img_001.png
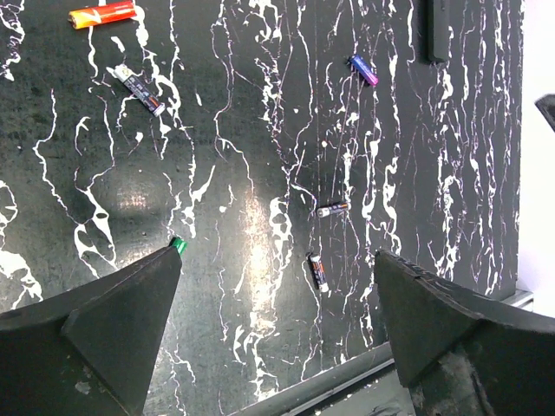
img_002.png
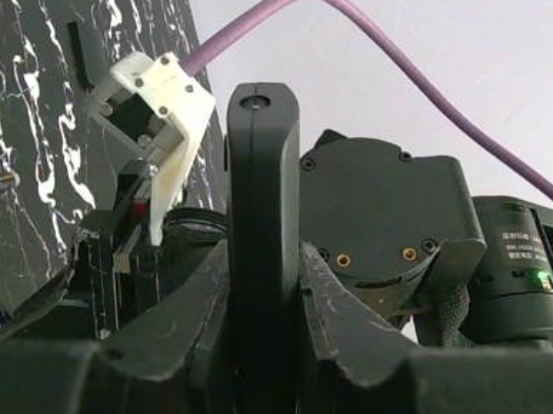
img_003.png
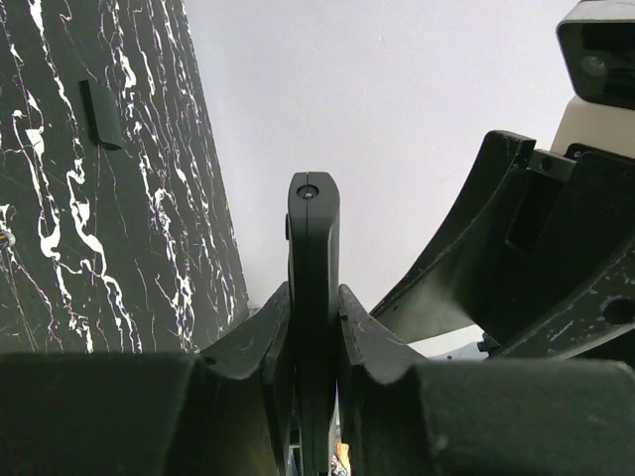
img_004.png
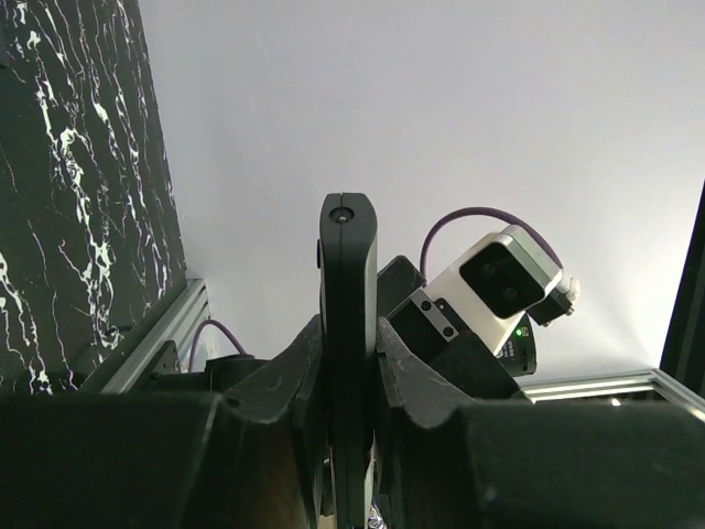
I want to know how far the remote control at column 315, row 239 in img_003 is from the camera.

0.089 m

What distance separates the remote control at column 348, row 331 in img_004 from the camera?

0.096 m

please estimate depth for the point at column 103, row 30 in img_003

0.389 m

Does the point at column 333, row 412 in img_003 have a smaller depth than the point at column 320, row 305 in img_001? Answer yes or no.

yes

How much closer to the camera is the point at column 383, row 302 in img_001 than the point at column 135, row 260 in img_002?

0.088 m

